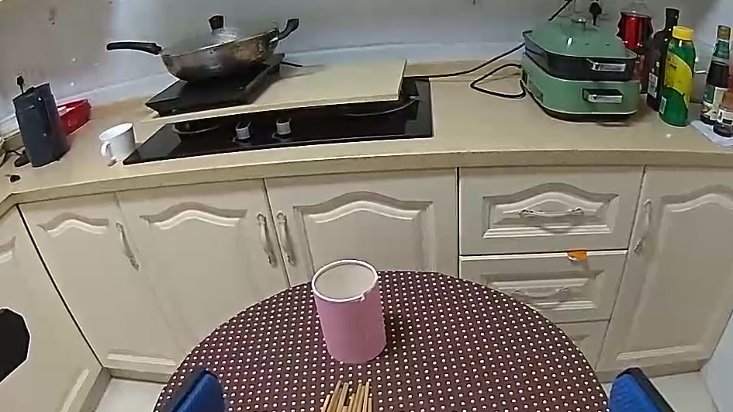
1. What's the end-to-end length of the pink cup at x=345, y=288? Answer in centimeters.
13.2 centimeters
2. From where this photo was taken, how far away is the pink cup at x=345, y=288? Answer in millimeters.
601 millimeters
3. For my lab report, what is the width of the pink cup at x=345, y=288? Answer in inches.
3.0 inches
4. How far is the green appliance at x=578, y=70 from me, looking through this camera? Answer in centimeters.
94.6 centimeters
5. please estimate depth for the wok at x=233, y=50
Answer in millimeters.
991 millimeters
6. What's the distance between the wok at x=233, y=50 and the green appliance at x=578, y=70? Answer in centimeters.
77.9 centimeters
